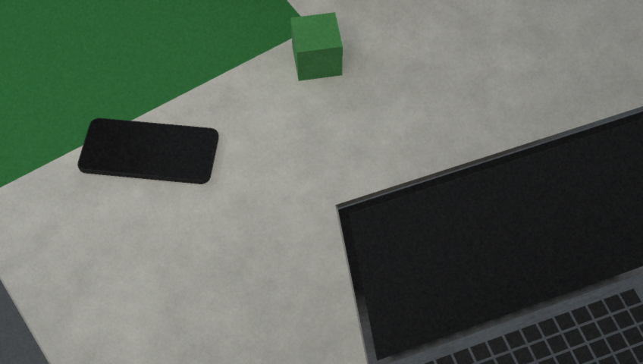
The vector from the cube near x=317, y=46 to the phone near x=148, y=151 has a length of 23.2 centimetres.
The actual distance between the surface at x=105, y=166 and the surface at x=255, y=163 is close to 17.2 centimetres.
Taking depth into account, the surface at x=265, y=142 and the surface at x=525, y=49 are 35.0 centimetres apart.
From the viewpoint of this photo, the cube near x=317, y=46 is 104.9 centimetres away.
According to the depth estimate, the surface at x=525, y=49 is 111.3 centimetres from the camera.
